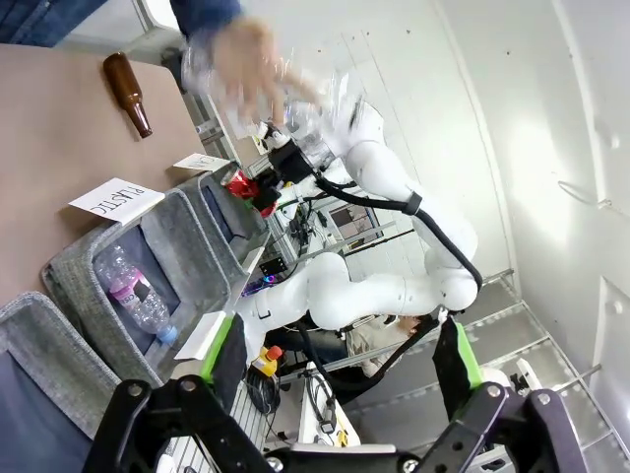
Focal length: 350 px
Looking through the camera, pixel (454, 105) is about 253.1 cm away.
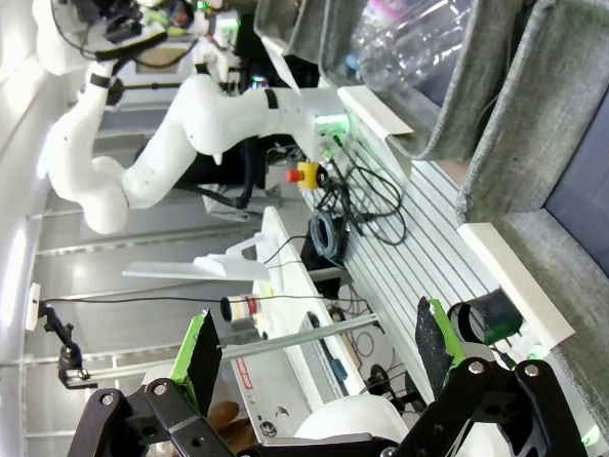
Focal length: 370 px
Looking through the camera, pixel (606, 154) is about 25.2 cm away.
